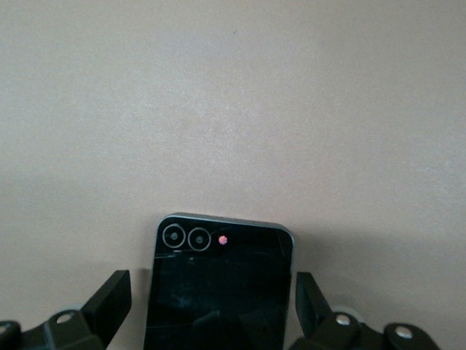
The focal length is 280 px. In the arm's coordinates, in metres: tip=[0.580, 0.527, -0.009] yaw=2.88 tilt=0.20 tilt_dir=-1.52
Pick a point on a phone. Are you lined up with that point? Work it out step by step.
Phone: at (219, 295)
Where the gripper would land: (216, 278)
Error right in the image: about 0.004 m
Error up in the image: about -0.004 m
Image right, in the arm's axes = (cos(yaw), sin(yaw)) = (cos(2.88), sin(2.88)) = (-0.966, 0.259)
Image up, in the arm's axes = (-sin(yaw), cos(yaw)) = (-0.259, -0.966)
Move = error right * image right + error up * image up = 0.004 * (-0.966, 0.259) + (-0.004) * (-0.259, -0.966) = (-0.003, 0.005) m
New position = tip + move = (0.580, 0.527) + (-0.003, 0.005) = (0.577, 0.532) m
Distance to move = sqrt((-0.003)^2 + 0.005^2) = 0.006 m
Lined up (within 0.02 m)? 0.006 < 0.02, so yes
